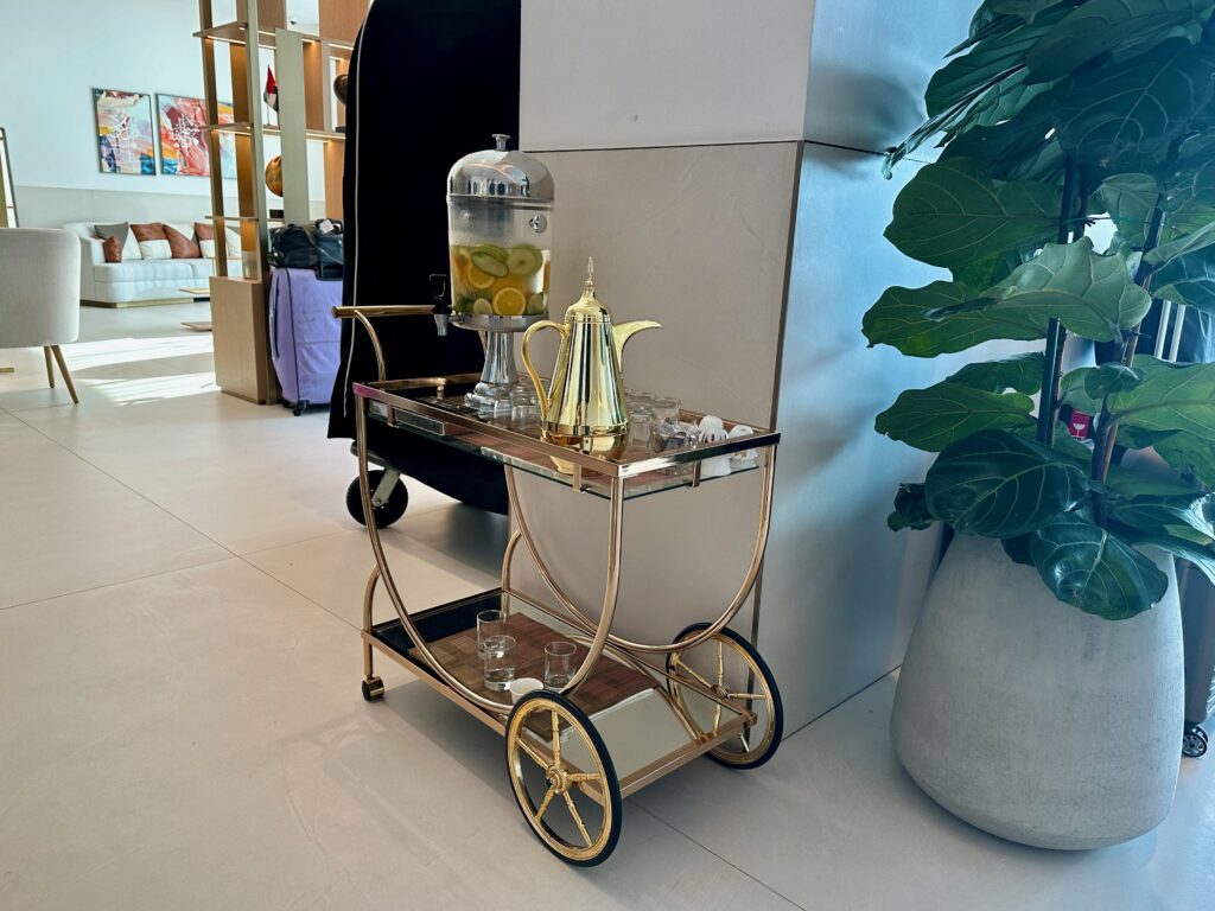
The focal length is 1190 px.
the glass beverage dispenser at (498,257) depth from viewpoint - 220.2 centimetres
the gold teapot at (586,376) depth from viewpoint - 198.2 centimetres
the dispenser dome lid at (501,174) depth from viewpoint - 223.2 centimetres
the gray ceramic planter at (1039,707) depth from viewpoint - 204.8 centimetres
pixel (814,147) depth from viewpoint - 211.0 centimetres
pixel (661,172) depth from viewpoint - 230.7 centimetres
